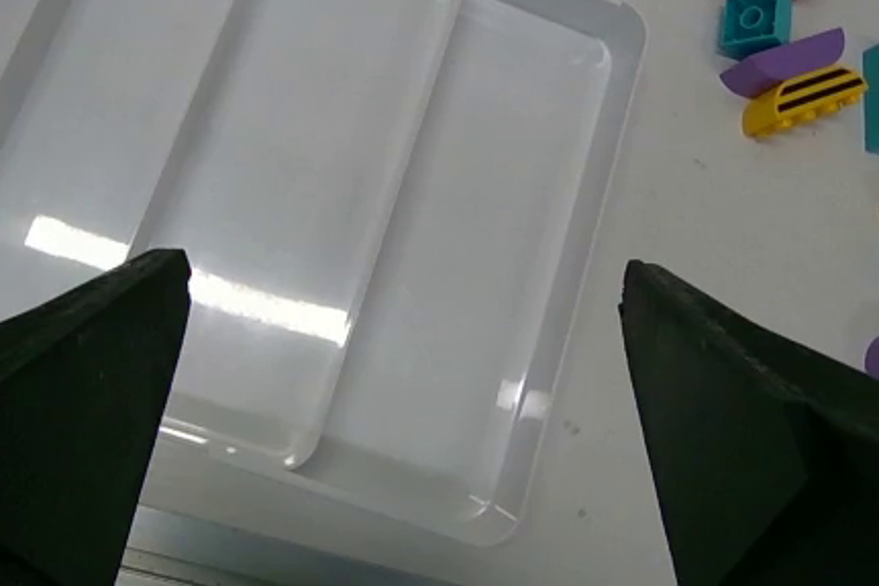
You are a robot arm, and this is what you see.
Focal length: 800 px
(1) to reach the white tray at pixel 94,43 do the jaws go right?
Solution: nope
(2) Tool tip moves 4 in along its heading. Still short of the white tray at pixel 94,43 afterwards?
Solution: yep
